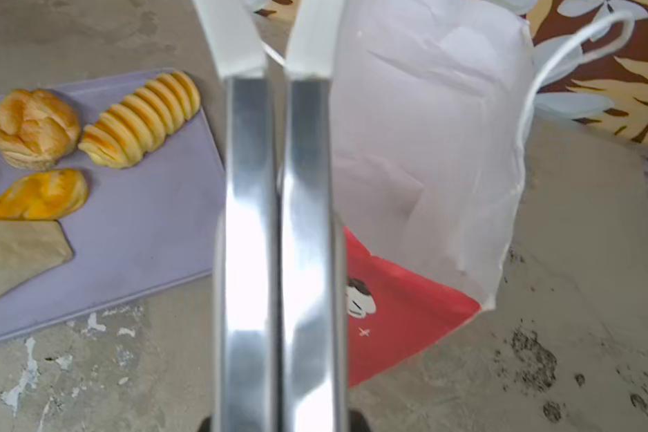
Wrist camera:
<question>If the robot picked up the tray seen at 147,220 and carried it over to the ridged roll seen at 152,114, would it move up or down in the image?</question>
<answer>up</answer>
<question>Does the ridged roll seen at 152,114 measure over 1.9 inches across?</question>
<answer>yes</answer>
